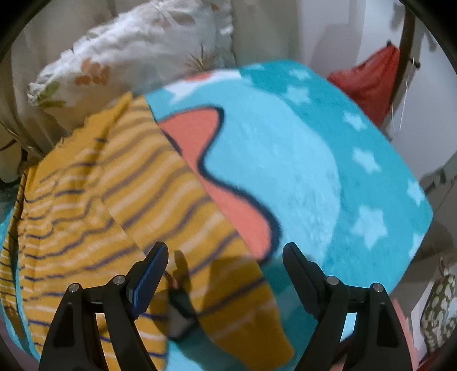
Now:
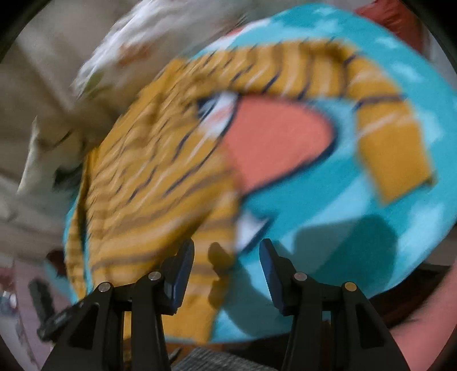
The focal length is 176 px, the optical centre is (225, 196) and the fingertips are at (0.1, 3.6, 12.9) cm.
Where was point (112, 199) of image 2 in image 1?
[44, 239]
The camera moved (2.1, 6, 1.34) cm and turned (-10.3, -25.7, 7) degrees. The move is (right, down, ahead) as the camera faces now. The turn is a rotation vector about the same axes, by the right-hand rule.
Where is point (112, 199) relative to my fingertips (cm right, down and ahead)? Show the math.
Match in image 1: (44, 239)
Lens distortion: too large to triangulate
Estimated depth ≈ 26.8 cm
Right of the camera ≈ -20.3 cm
Down from the camera ≈ 0.5 cm
From the fingertips = (right, down, depth) - fingertips = (-20.3, 0.5, 26.8) - (0.1, 3.6, 12.9) = (-20.4, -3.1, 13.9) cm
Is that point where the fingertips would close? no
